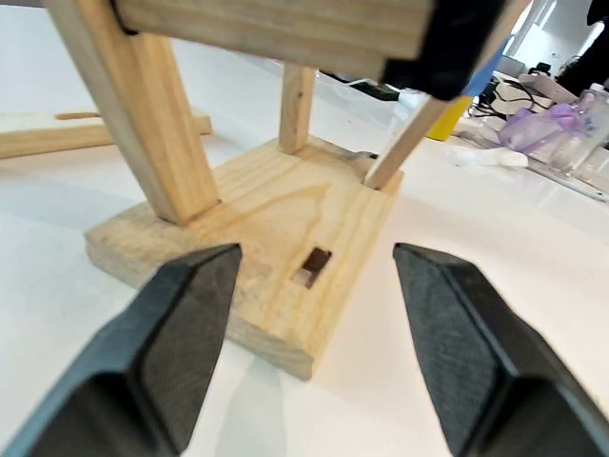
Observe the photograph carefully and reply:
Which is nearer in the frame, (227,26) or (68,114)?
(227,26)

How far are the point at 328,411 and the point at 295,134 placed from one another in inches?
8.62

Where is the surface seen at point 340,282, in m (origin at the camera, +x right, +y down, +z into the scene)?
(0.017, 0.021, 0.157)

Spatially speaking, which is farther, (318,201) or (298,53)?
(318,201)

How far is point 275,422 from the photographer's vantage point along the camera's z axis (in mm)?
120

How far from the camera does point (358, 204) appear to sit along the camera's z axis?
0.744ft

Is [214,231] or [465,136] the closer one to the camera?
[214,231]

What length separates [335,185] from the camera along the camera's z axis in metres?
0.242

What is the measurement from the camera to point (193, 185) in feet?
0.522

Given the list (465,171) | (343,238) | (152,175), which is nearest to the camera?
(152,175)

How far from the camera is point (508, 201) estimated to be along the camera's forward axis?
378mm

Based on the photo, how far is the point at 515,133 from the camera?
0.572m

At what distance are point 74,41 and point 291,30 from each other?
73mm

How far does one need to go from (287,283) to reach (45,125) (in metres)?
0.233

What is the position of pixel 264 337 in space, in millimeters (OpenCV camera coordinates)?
(-20, 42, 127)

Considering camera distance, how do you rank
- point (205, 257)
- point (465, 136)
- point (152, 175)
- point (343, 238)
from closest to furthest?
point (205, 257)
point (152, 175)
point (343, 238)
point (465, 136)

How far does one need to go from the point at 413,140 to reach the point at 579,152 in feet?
1.806

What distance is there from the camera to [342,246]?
7.18 inches

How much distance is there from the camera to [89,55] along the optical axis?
95 millimetres

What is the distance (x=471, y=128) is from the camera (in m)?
0.621

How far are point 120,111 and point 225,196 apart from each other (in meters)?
0.086

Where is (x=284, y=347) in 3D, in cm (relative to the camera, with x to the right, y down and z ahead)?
(-1.0, 4.6, 12.6)

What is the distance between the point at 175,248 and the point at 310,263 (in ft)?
0.236
